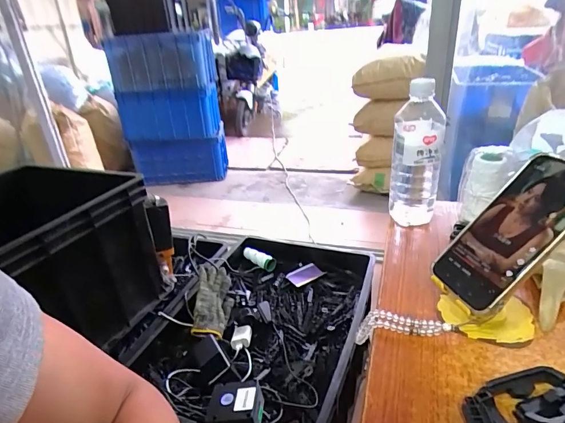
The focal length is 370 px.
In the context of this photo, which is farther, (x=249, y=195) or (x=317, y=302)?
(x=249, y=195)

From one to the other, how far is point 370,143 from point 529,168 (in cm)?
159.1

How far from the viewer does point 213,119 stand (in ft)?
7.61

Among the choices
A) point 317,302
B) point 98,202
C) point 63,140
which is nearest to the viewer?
point 98,202

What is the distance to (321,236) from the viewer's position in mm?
1758

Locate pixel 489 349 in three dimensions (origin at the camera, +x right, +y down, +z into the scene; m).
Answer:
(0.201, 0.134, 0.361)

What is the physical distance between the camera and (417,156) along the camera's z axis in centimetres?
52.1

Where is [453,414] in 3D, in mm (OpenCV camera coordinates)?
(141, 167, 307)

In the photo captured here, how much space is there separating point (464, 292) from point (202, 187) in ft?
7.19

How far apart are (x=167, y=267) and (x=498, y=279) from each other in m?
0.83

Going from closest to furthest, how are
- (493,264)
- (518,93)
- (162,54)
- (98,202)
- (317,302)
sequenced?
(493,264) < (98,202) < (317,302) < (518,93) < (162,54)

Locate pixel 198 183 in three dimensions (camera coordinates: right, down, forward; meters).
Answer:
(-0.557, -0.187, 2.456)

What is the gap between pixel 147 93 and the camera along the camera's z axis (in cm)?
228.5

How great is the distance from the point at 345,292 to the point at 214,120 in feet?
5.53

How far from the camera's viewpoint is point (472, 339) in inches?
14.68

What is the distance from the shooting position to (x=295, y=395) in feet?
2.34

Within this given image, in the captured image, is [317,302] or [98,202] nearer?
[98,202]

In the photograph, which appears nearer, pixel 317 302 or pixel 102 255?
pixel 102 255

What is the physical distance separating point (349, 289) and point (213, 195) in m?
1.51

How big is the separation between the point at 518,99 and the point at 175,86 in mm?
1789

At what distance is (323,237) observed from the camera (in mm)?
1749

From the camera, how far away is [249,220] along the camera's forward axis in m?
1.86

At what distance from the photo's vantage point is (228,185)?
239.0cm
